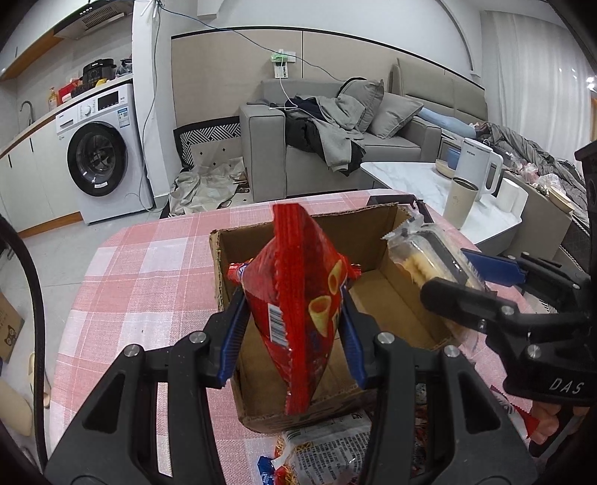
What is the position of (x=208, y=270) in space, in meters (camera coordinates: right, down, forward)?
(-0.146, 0.062, 0.372)

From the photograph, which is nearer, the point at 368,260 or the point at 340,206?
the point at 368,260

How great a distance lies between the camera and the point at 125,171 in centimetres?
141.5

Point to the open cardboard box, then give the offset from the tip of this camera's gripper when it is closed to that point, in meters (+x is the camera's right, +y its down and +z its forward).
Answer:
(376, 298), offset (0.120, 0.058, 0.178)

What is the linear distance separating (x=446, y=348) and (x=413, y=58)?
10.905ft

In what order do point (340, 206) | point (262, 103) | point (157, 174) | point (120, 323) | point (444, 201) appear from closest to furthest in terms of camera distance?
point (120, 323)
point (340, 206)
point (444, 201)
point (157, 174)
point (262, 103)

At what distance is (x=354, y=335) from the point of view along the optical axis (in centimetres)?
7.9

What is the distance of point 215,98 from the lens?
1.904 metres

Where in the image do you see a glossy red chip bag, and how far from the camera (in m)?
[298,313], 0.079 m

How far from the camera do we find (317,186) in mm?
1820

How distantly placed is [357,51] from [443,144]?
1.461 meters

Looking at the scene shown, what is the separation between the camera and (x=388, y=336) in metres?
0.074

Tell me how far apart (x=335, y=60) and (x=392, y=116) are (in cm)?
92.6

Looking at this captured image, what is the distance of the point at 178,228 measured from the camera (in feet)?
1.547

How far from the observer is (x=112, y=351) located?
224 millimetres

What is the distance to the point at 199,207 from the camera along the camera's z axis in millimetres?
1604

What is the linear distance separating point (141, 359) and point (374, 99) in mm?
2168

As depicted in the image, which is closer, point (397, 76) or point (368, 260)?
point (368, 260)

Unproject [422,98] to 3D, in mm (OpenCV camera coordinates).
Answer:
(1632, -1723, 2197)
